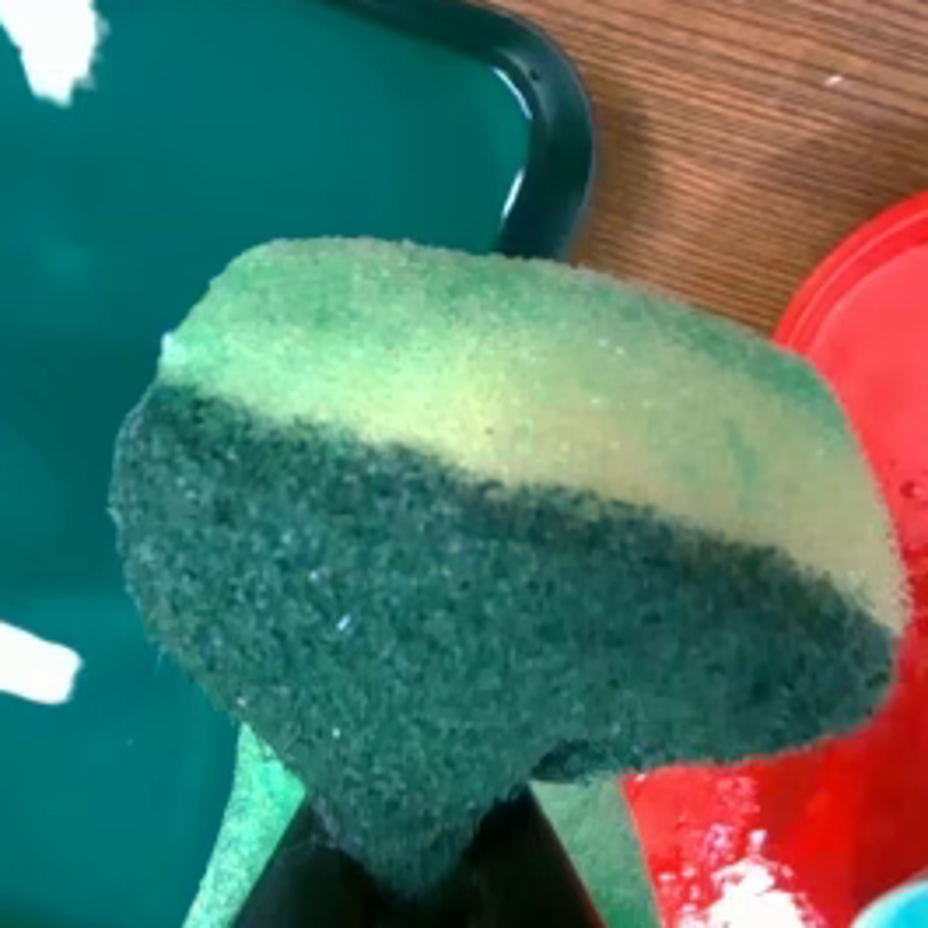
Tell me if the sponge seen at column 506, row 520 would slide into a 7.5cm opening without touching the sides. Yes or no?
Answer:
Yes
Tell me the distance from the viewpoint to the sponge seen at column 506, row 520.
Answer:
The sponge seen at column 506, row 520 sits about 0.065m away.
